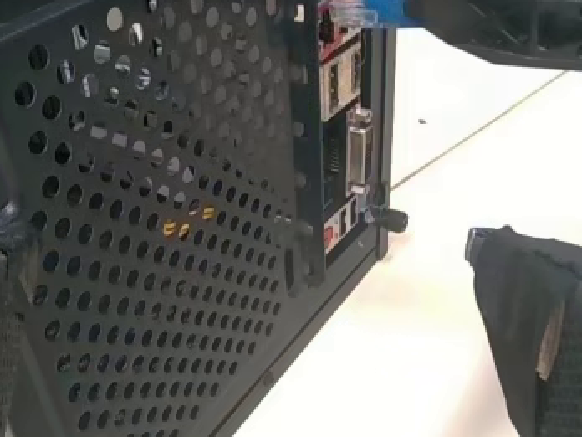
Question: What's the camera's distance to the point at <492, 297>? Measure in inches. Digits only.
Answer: 3.9

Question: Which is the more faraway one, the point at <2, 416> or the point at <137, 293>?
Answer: point at <137, 293>

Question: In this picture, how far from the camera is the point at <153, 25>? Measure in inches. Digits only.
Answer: 5.7

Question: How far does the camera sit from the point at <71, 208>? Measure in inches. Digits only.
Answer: 5.5

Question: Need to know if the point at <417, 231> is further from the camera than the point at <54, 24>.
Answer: Yes

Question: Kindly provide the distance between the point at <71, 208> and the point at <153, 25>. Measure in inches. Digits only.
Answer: 1.8

